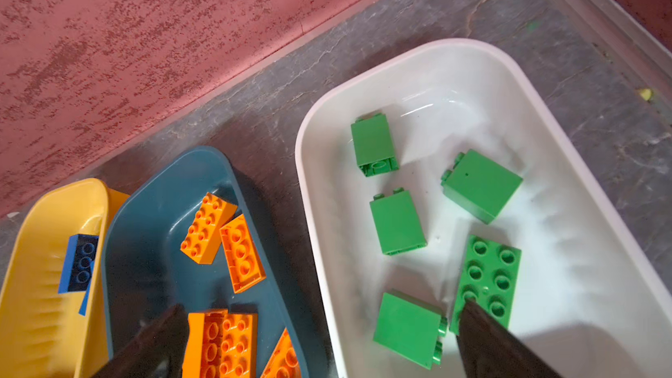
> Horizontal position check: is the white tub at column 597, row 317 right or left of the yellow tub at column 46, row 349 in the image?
right
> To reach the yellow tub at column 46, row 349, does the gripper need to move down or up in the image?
down
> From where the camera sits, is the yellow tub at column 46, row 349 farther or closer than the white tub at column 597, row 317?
farther
